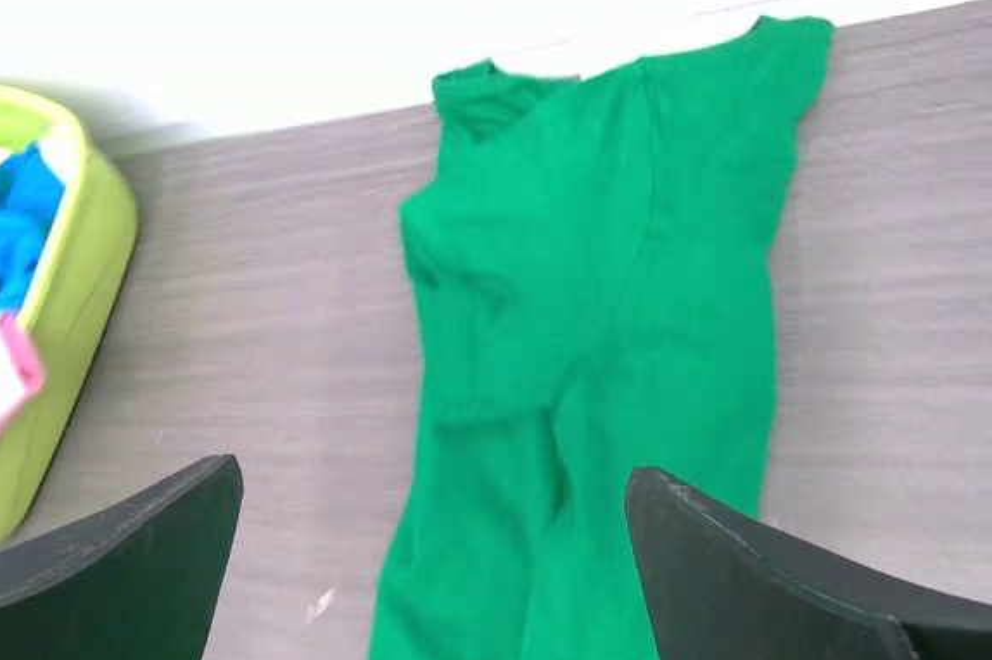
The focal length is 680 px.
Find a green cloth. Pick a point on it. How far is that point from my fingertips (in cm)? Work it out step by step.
Where the fingertips would meet: at (428, 483), depth ≈ 14.9 cm
Green cloth: at (590, 230), depth ≈ 37.9 cm
Ahead = object depth - fingertip depth = 37.9 - 14.9 = 23.0 cm
Right of the fingertips ≈ 8.6 cm
Down from the fingertips ≈ -11.4 cm
Straight-line distance = sqrt(ahead^2 + right^2 + down^2) = sqrt(23.0^2 + 8.6^2 + (-11.4)^2) = 27.1 cm
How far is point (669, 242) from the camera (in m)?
0.362
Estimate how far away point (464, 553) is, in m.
0.364
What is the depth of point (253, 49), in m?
0.455
